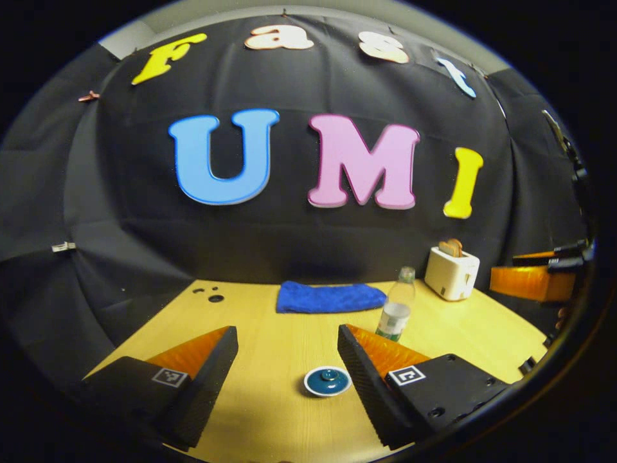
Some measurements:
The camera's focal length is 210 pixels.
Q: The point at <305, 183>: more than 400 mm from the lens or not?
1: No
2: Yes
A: 2
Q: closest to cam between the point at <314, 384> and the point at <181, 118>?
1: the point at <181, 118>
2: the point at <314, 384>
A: 2
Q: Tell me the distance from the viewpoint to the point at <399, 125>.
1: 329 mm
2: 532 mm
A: 2
